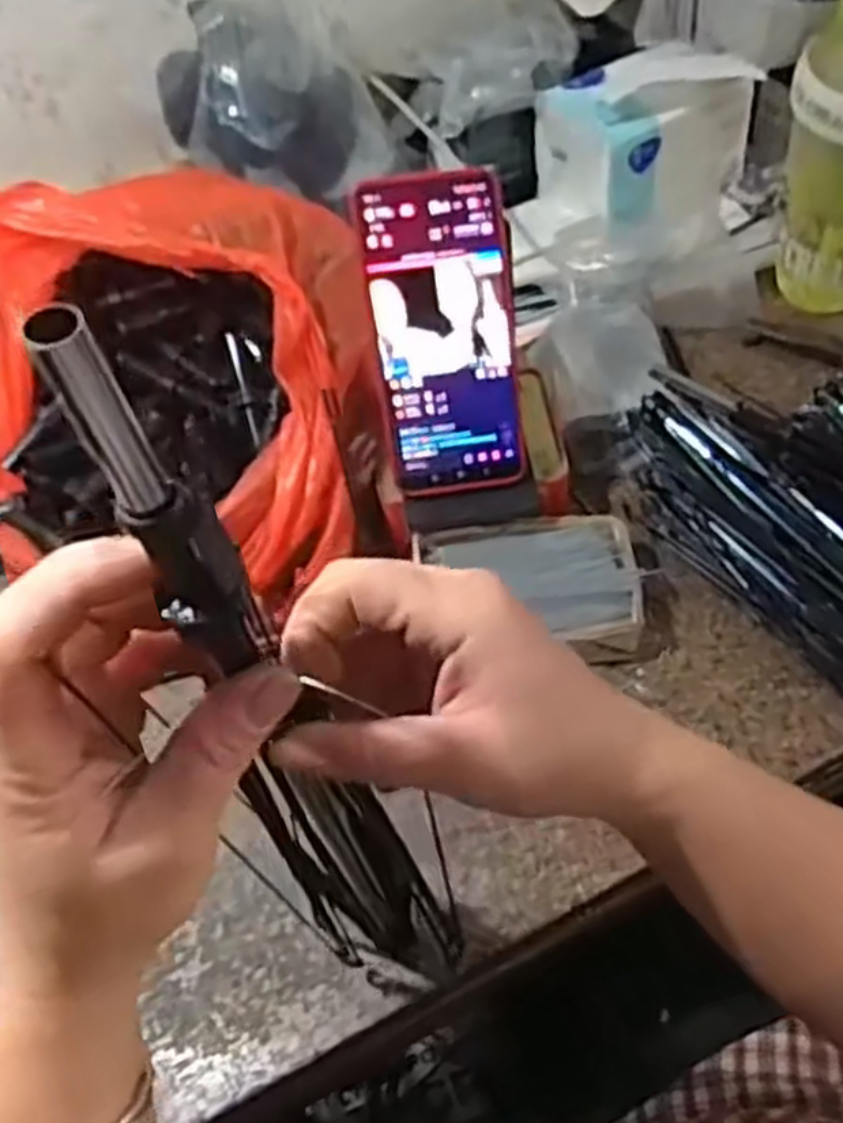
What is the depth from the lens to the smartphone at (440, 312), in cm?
53.0
